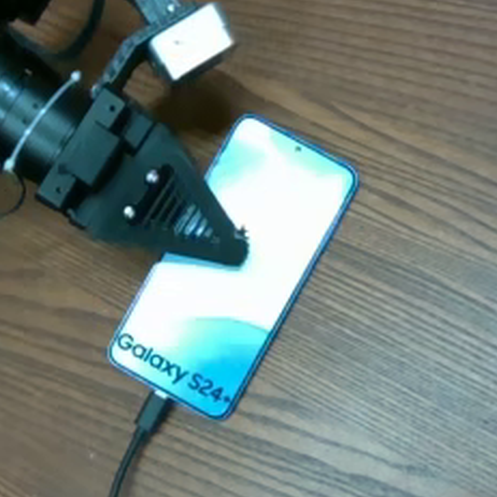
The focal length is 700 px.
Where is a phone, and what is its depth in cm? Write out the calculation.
Position in the image: (209, 308)
Opposite edges: (163, 391), (302, 143)
Apparent size = √((302 - 163)² + (391 - 143)²) = 284 px
Actual size ≈ 16.1 cm
Depth = focal length · actual size / apparent size = 700 · 16.1 / 284 = 39.7 cm
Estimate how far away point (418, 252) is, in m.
0.379
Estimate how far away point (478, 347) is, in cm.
36.2
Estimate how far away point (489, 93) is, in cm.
38.3
